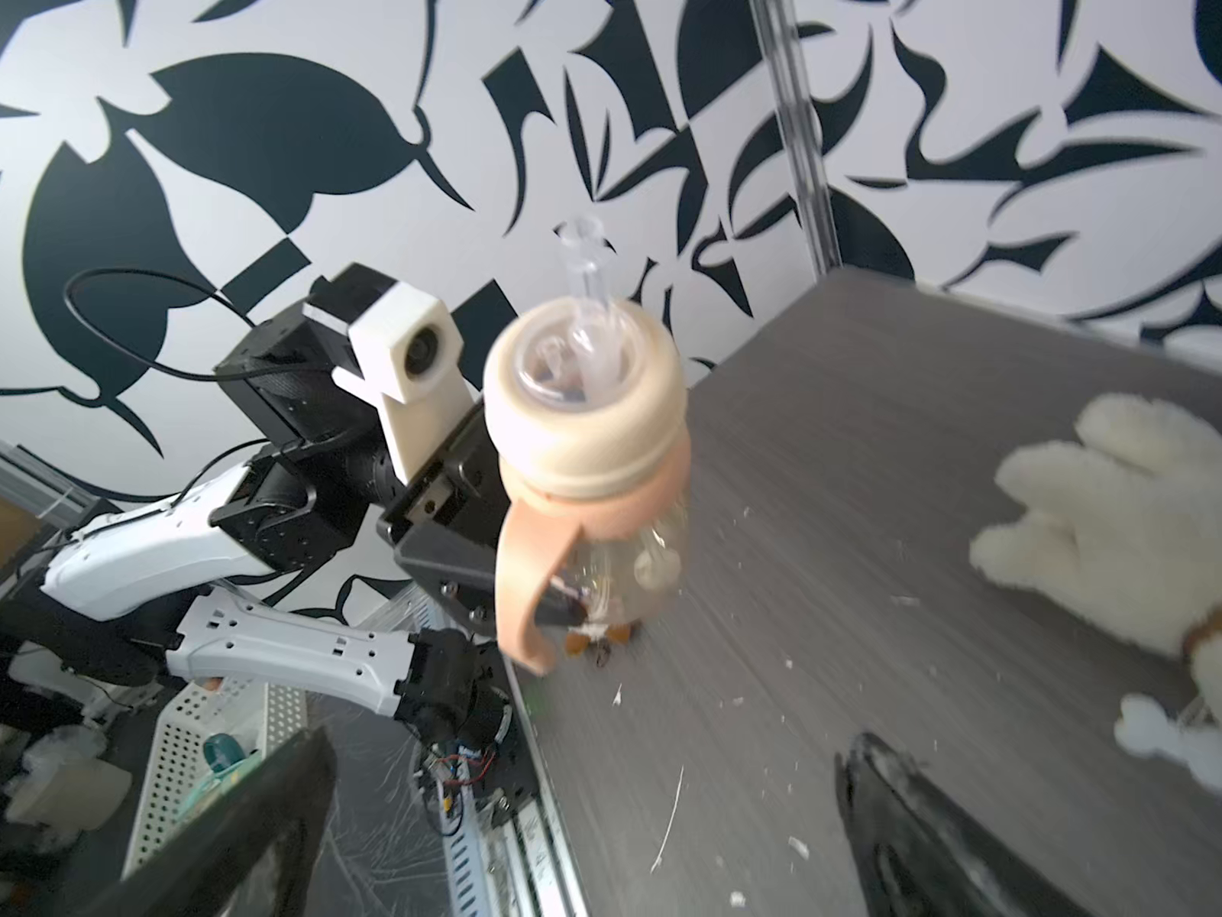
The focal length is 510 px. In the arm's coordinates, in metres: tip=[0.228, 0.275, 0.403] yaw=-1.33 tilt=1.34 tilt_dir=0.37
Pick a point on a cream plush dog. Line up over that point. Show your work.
Cream plush dog: at (1163, 540)
Where the gripper would land: below the picture
Gap right in the picture ≈ 0.231 m
Gap up in the picture ≈ 0.166 m
Picture right, in the arm's axes = (cos(yaw), sin(yaw)) = (cos(-1.33), sin(-1.33)) = (0.238, -0.971)
Picture up, in the arm's axes = (-sin(yaw), cos(yaw)) = (0.971, 0.238)
Move = gap right · picture right + gap up · picture up = 0.231 · (0.238, -0.971) + 0.166 · (0.971, 0.238) = (0.216, -0.185) m
New position = tip + move = (0.228, 0.275) + (0.216, -0.185) = (0.444, 0.090) m
Length of the move = √(0.216² + (-0.185)²) = 0.284 m
Already lined up (within 0.02 m)? 0.284 ≥ 0.02, so no
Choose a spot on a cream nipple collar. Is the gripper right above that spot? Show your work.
Cream nipple collar: at (584, 428)
Where the gripper would land: below the picture
Gap right in the picture ≈ 0.008 m
Gap up in the picture ≈ 0.060 m
Picture right, in the arm's axes = (cos(yaw), sin(yaw)) = (cos(-1.33), sin(-1.33)) = (0.238, -0.971)
Picture up, in the arm's axes = (-sin(yaw), cos(yaw)) = (0.971, 0.238)
Move = gap right · picture right + gap up · picture up = 0.008 · (0.238, -0.971) + 0.060 · (0.971, 0.238) = (0.060, 0.007) m
New position = tip + move = (0.228, 0.275) + (0.060, 0.007) = (0.288, 0.282) m
Length of the move = √(0.060² + 0.007²) = 0.060 m
Lined up (within 0.02 m)? 0.060 ≥ 0.02, so no
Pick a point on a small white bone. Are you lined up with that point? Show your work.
Small white bone: at (1181, 746)
Where the gripper would land: below the picture
Gap right in the picture ≈ 0.208 m
Gap up in the picture ≈ 0.097 m
Picture right, in the arm's axes = (cos(yaw), sin(yaw)) = (cos(-1.33), sin(-1.33)) = (0.238, -0.971)
Picture up, in the arm's axes = (-sin(yaw), cos(yaw)) = (0.971, 0.238)
Move = gap right · picture right + gap up · picture up = 0.208 · (0.238, -0.971) + 0.097 · (0.971, 0.238) = (0.144, -0.179) m
New position = tip + move = (0.228, 0.275) + (0.144, -0.179) = (0.372, 0.096) m
Length of the move = √(0.144² + (-0.179)²) = 0.230 m
Lined up (within 0.02 m)? 0.230 ≥ 0.02, so no
